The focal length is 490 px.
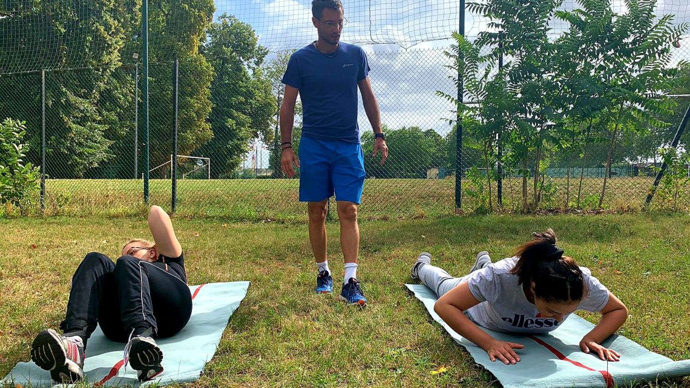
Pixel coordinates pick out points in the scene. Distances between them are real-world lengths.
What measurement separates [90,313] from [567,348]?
233cm

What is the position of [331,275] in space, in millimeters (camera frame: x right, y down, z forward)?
(-116, 702, 4188)

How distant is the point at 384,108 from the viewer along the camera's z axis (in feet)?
25.8

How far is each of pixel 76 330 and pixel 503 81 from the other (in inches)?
245

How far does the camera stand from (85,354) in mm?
2418

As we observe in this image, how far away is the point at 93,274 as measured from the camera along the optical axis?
2.31 meters

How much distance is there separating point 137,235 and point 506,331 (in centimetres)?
521

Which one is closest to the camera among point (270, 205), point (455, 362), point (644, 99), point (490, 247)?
point (455, 362)

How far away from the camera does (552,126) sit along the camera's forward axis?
6855 millimetres

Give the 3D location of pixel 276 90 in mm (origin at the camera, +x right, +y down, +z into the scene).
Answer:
(-2797, -4226, 19812)

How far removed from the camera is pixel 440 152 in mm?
7930

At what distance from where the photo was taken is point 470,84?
7059mm

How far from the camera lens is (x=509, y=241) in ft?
18.2

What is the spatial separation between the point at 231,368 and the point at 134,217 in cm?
641

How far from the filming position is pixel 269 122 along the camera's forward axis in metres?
20.9

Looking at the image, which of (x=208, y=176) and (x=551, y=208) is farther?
(x=208, y=176)

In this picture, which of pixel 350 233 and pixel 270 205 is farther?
pixel 270 205

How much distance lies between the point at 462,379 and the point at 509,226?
14.4ft

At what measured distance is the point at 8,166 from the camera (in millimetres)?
7867

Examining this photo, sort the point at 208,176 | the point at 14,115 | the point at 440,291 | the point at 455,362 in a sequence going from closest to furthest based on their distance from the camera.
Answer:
1. the point at 455,362
2. the point at 440,291
3. the point at 14,115
4. the point at 208,176

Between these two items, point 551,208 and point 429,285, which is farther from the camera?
point 551,208

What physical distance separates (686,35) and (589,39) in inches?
55.4

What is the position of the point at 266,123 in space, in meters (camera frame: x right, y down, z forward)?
(-3.63, -3.23, 22.39)
